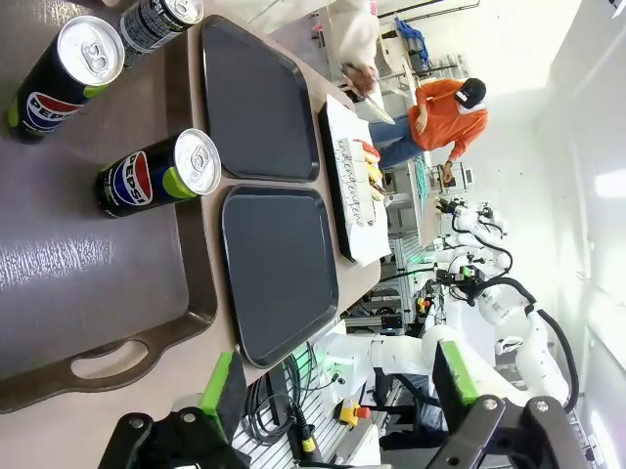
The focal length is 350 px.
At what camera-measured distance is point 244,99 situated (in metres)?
0.51

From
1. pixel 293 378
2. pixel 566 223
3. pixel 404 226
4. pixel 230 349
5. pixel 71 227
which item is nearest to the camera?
pixel 71 227

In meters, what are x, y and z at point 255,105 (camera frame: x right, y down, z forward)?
(-0.105, -0.241, 0.537)

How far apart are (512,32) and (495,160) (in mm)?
1747

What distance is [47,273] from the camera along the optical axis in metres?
0.23

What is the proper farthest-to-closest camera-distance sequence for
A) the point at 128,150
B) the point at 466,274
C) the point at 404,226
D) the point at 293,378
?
the point at 404,226
the point at 466,274
the point at 293,378
the point at 128,150

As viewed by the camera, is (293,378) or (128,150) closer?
(128,150)

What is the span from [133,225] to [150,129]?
0.356 ft

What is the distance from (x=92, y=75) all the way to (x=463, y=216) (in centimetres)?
277.7

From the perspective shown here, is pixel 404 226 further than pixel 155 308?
Yes

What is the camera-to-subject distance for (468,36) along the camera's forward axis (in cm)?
368.8

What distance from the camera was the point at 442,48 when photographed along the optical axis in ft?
12.77

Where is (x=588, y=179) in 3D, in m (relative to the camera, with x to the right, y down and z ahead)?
(3.154, -0.861, 3.249)

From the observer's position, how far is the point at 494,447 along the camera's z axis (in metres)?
0.08

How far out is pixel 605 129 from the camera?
108.63 inches

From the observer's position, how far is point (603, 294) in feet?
10.25

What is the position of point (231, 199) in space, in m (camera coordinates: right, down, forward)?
(-0.121, -0.072, 0.469)

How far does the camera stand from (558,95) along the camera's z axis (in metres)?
3.47

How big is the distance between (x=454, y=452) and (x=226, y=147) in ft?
1.53

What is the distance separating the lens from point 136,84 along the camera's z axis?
31.9 centimetres

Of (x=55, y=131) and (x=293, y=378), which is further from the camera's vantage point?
(x=293, y=378)

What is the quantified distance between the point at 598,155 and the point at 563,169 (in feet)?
2.09

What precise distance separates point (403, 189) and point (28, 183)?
9.006 feet
